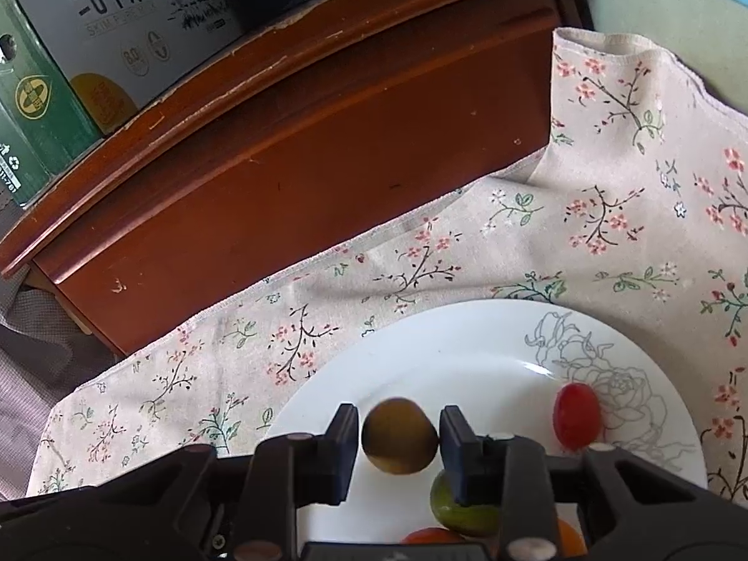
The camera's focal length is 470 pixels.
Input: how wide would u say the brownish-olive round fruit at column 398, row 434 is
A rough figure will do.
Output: 2 cm
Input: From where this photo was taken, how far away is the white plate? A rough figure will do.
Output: 21 cm
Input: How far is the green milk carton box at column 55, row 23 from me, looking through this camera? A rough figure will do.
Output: 19 cm
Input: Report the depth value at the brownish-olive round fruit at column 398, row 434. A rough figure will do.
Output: 13 cm
